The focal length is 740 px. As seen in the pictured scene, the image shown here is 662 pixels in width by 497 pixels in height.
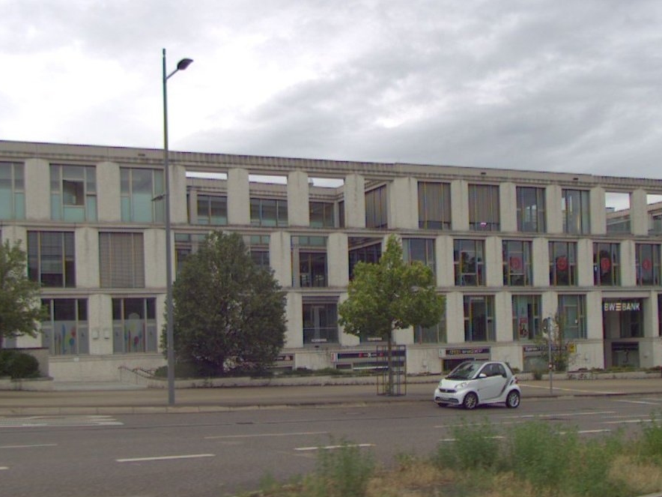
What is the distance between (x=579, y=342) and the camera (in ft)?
193

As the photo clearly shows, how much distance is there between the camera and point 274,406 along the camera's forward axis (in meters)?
21.0

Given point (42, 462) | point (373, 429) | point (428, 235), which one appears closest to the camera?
point (42, 462)

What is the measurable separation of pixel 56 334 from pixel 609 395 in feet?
103

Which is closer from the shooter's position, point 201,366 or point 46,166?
point 201,366

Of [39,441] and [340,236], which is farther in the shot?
[340,236]

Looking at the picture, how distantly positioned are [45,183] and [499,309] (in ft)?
109

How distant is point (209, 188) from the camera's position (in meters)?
56.2

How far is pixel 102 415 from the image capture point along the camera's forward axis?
58.0 ft

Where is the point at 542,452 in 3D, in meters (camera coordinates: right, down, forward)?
(2.07, 1.93, 7.26)

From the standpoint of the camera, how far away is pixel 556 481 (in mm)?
6839

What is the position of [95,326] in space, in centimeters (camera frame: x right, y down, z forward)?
(-1448, 454, 4419)

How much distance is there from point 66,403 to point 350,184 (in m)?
35.0

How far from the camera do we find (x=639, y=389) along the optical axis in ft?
101

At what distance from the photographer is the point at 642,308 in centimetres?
6225

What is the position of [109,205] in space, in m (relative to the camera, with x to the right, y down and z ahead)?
(-13.78, -2.55, 45.47)

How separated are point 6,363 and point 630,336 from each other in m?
51.2

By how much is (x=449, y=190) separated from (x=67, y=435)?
4495 centimetres

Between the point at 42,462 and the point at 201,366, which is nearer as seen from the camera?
the point at 42,462

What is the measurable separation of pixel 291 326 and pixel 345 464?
42.6m

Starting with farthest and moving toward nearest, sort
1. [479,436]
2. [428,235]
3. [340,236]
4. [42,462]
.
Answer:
1. [428,235]
2. [340,236]
3. [42,462]
4. [479,436]

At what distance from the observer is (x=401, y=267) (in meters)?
27.4

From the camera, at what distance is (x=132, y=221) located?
46.0m
